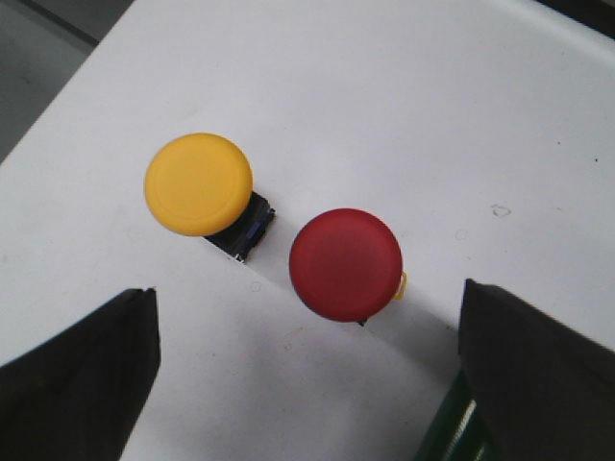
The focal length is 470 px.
Input: Turn this picture upside down. Is the red button @ <347, 268> then on the left or right of the yellow button @ <199, 175>?
Output: left
Input: From the camera's angle, does the red button @ <347, 268> head right if it's pushed away from the yellow button @ <199, 175>?
Output: yes
